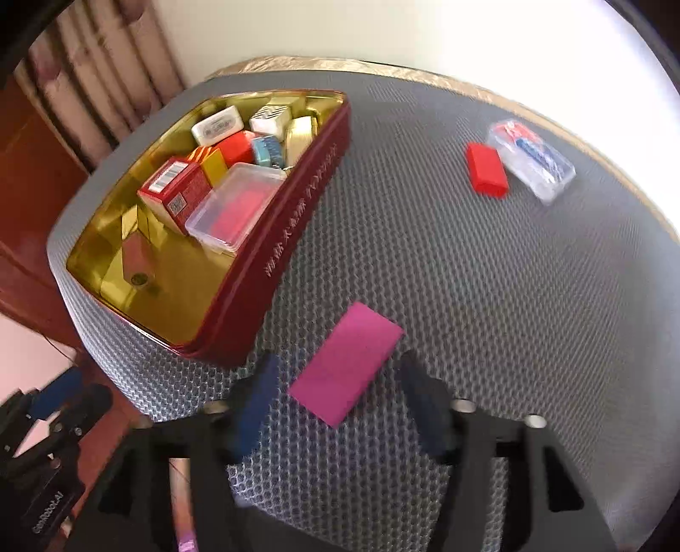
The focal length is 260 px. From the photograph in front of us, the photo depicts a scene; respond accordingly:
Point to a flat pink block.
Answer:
[346, 361]

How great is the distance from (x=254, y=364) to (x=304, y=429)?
0.046 metres

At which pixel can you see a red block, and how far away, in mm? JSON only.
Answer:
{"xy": [486, 170], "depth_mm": 172}

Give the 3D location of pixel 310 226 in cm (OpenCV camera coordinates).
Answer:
(-1.9, -4.1, 17.4)

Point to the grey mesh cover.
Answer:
(467, 297)

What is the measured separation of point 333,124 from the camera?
6.23 inches

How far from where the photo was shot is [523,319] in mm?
134

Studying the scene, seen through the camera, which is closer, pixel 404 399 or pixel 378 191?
pixel 404 399

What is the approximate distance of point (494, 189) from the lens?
172mm

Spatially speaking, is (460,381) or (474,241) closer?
(460,381)

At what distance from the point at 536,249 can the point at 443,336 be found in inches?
4.27

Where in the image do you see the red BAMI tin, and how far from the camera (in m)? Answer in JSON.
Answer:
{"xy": [297, 221], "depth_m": 0.157}

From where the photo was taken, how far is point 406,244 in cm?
16.3

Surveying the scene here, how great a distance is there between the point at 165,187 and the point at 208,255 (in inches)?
2.35

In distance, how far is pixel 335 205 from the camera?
182 millimetres

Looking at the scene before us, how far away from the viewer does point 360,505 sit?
10.0 centimetres

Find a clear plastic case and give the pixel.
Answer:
(531, 163)

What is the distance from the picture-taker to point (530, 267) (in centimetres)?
14.9

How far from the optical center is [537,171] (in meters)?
0.161

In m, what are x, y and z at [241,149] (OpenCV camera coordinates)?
(-0.083, -0.119, 0.193)

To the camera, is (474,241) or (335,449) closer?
(335,449)

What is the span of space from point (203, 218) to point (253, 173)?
48 millimetres
